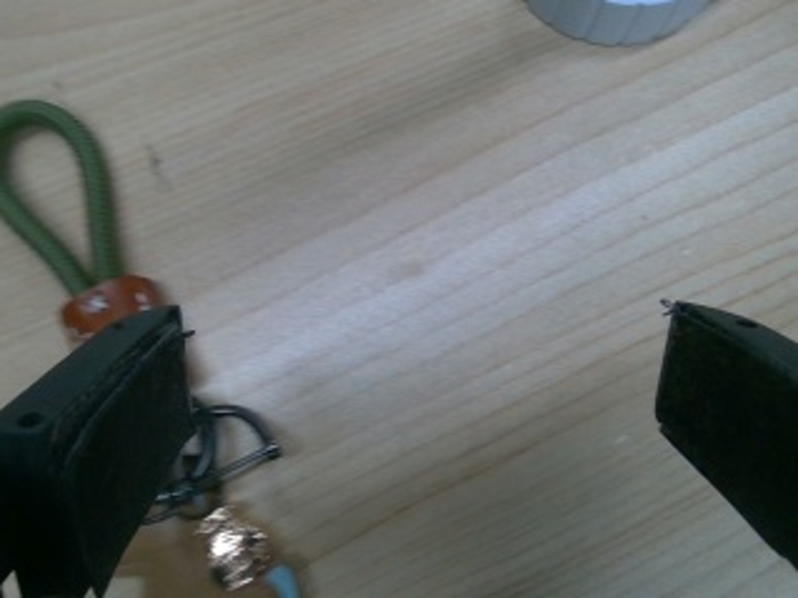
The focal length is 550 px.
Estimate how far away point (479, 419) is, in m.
0.137
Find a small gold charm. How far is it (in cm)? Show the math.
Position in the image: (238, 541)
Edge pixels: (211, 563), (254, 529)
Size in pixels = √((254 - 211)² + (563 - 529)²) = 55 px
True size ≈ 1.3 cm
Distance from the camera = focal length · true size / size in pixels = 550 · 1.3 / 55 = 13.0 cm
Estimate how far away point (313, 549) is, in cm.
13.4
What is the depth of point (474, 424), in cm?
13.7
